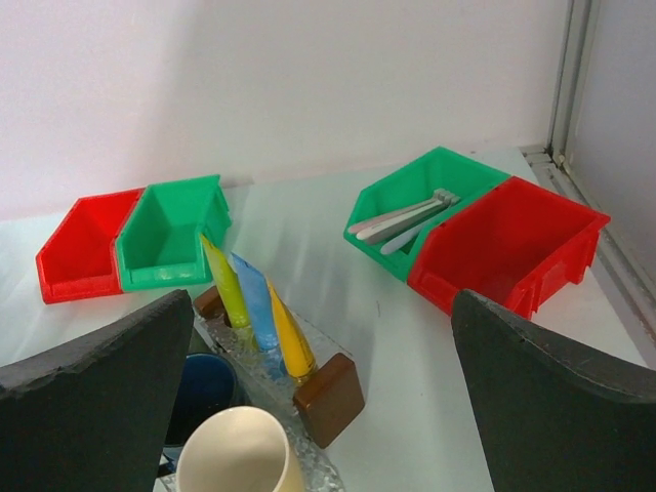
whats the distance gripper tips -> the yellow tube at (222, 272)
Measured at the fingertips, my distance to the yellow tube at (222, 272) is 27.1 cm.
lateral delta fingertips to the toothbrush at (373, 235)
The side-to-side move that centers the gripper on the toothbrush at (373, 235) is 6.3 cm right.
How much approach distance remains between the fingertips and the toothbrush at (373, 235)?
To be level with the toothbrush at (373, 235), the gripper must still advance 26.6 cm.
